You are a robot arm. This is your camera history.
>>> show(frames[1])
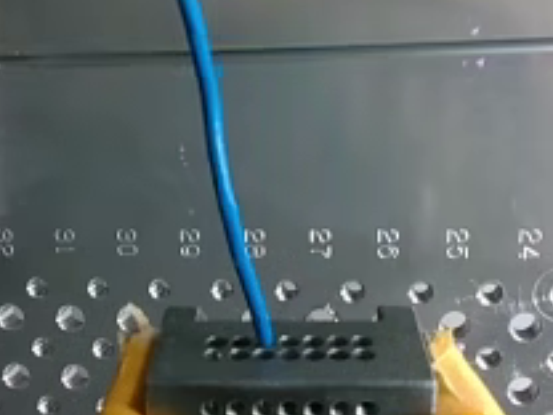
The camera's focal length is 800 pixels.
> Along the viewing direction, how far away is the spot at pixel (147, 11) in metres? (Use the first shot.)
0.23 metres
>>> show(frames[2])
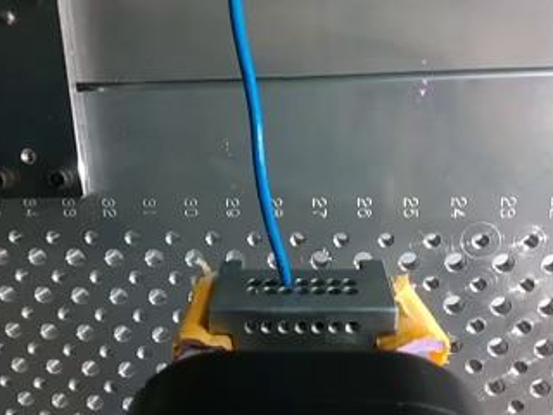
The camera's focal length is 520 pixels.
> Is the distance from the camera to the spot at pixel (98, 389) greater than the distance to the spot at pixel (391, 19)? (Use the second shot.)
yes
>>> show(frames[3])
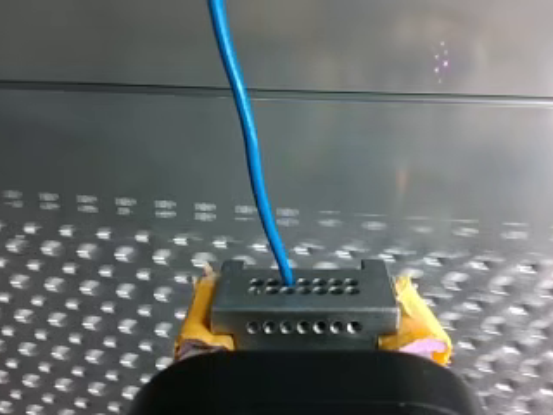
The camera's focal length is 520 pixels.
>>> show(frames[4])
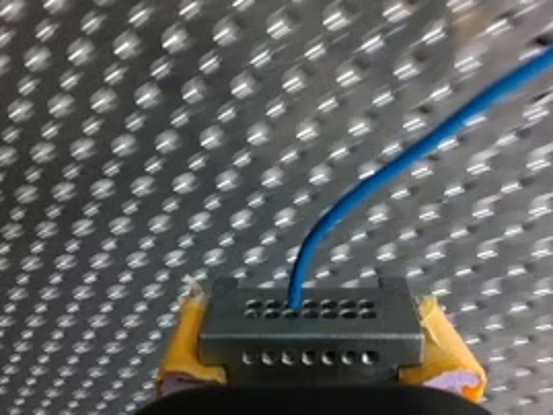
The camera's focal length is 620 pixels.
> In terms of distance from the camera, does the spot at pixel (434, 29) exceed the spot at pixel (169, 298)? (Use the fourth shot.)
no
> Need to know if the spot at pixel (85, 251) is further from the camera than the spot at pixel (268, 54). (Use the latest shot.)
yes
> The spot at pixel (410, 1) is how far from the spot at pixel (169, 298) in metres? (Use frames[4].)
0.18 metres
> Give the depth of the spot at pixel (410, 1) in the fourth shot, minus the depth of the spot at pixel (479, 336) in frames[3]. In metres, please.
-0.04 metres
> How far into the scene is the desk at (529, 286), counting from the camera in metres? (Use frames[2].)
0.23 metres
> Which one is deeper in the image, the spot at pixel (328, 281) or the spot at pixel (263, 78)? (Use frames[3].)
the spot at pixel (263, 78)
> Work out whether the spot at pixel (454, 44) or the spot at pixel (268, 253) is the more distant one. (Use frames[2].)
the spot at pixel (268, 253)
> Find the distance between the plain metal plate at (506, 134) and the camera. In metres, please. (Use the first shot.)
0.23 metres
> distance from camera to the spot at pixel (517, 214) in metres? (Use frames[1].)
0.23 metres
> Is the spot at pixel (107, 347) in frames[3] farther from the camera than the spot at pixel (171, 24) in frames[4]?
yes
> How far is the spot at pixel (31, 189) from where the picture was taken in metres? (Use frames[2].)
0.25 metres
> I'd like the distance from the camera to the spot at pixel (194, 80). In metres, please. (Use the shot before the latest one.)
0.23 metres
